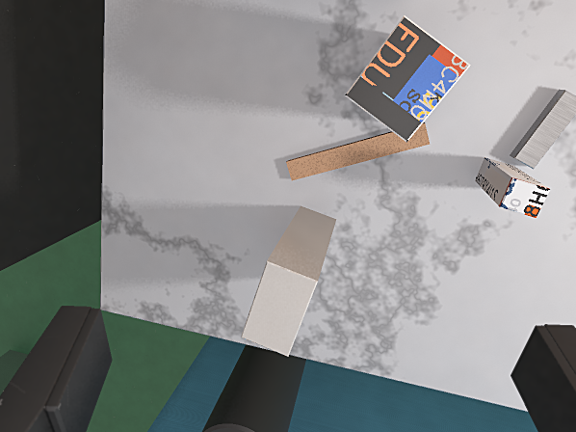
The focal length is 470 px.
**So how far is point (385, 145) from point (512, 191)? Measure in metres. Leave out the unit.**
0.111

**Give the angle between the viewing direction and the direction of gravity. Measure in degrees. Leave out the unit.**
19

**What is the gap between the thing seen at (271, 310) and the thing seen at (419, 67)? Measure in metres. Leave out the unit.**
0.096

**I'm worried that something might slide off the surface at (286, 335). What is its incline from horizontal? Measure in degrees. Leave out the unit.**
0

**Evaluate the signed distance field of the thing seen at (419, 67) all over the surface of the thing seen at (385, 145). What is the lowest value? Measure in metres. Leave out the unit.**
0.004

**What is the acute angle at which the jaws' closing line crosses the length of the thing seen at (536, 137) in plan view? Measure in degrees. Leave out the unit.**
64

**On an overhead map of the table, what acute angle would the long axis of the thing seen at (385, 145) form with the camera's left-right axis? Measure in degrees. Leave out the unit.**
17

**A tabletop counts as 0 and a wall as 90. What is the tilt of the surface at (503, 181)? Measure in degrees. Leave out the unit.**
90

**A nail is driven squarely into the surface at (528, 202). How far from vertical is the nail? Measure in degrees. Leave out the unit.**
0

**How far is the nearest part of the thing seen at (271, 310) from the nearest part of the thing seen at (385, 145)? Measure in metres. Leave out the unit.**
0.025

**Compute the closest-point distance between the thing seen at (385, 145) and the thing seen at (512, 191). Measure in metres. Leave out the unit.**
0.044

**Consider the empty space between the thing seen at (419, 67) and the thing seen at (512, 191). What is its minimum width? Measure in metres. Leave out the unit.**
0.070

